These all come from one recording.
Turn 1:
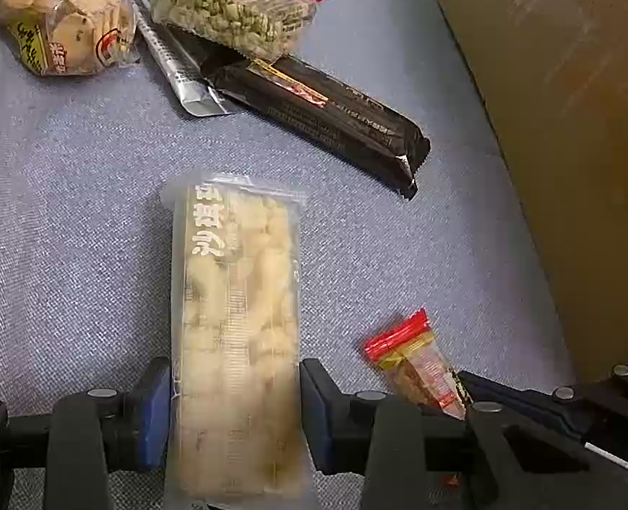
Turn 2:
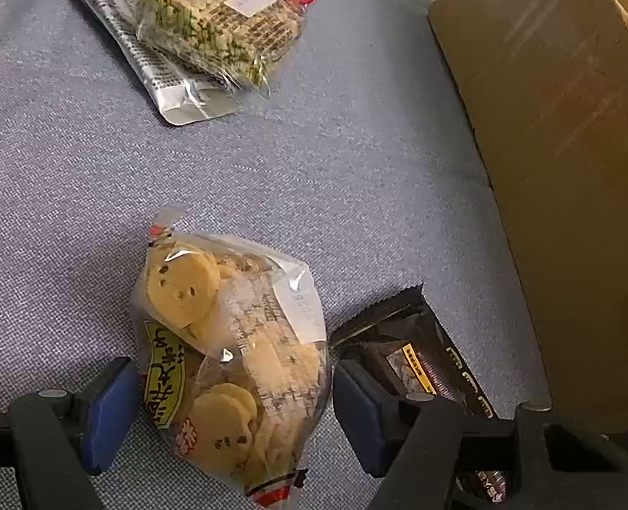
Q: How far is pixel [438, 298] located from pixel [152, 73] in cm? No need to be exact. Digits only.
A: 16
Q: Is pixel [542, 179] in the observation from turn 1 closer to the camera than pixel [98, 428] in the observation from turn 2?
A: no
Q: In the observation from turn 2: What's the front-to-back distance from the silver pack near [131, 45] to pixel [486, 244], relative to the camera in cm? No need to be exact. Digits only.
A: 6
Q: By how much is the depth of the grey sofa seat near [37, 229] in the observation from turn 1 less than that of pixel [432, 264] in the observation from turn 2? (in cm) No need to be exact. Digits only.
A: 7
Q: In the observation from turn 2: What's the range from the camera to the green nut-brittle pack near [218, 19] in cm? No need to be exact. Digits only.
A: 22
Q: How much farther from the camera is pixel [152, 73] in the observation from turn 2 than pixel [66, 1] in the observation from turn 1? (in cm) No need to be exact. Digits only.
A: 3
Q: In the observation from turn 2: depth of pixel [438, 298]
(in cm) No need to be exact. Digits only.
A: 24
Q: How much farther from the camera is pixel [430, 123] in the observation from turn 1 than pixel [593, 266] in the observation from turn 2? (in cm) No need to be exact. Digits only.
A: 7
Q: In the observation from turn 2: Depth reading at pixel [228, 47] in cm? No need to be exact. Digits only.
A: 22
